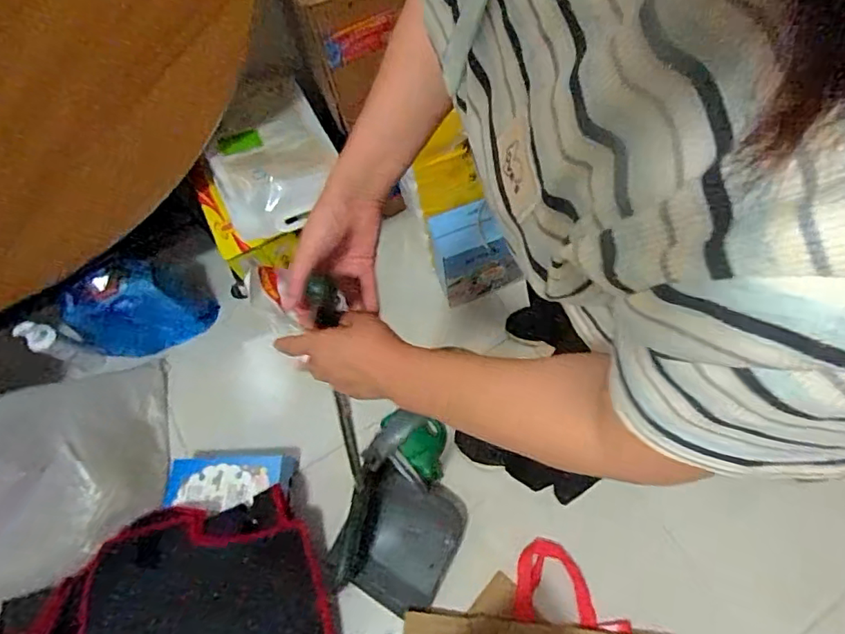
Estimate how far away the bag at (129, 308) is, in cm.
120.9
